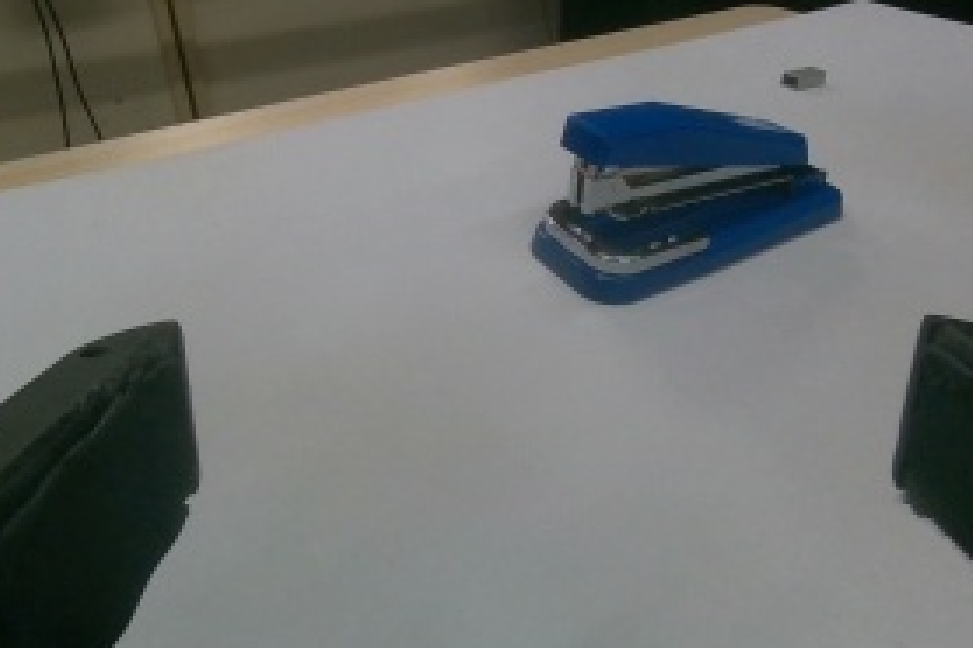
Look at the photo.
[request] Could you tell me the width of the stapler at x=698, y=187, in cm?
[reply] My estimate is 6.8 cm.
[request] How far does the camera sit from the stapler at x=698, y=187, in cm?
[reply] It's about 29.4 cm away.
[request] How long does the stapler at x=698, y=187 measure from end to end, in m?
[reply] About 0.110 m.
